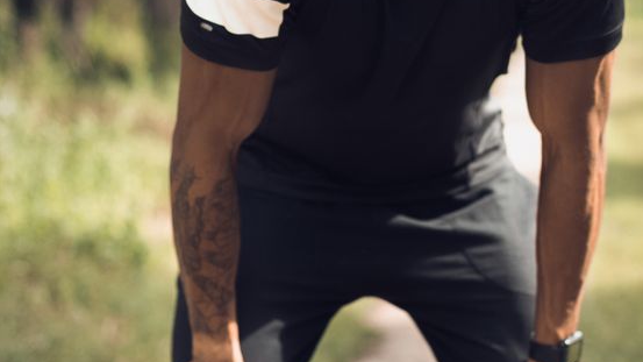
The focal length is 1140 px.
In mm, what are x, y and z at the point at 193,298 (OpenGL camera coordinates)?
(-304, -278, -2758)

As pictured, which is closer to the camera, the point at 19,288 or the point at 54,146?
the point at 19,288

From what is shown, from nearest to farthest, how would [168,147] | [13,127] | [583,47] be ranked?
[583,47] → [13,127] → [168,147]

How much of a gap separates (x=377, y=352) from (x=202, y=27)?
4.28m

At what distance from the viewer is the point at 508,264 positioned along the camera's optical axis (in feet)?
9.72

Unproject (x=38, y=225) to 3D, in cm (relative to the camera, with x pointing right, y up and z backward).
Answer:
(-172, -26, -709)

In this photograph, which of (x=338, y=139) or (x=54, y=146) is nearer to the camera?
(x=338, y=139)

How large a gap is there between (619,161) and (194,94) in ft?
32.6

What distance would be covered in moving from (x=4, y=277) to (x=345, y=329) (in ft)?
6.28

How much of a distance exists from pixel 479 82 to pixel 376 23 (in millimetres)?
371

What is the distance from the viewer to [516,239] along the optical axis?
3012 millimetres

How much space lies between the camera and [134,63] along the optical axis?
1217 cm

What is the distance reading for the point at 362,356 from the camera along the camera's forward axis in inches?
252

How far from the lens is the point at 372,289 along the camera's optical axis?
2.99 meters

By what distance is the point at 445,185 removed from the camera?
3002 mm

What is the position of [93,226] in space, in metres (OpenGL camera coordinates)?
(-1.46, -0.29, -7.41)

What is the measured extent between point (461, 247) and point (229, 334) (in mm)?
636

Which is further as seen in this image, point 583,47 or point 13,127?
point 13,127

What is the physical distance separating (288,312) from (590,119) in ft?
2.98

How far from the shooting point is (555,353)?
2.83 m

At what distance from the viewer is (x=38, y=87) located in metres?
10.3

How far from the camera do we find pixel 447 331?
9.78ft

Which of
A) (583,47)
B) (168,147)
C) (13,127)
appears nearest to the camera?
(583,47)
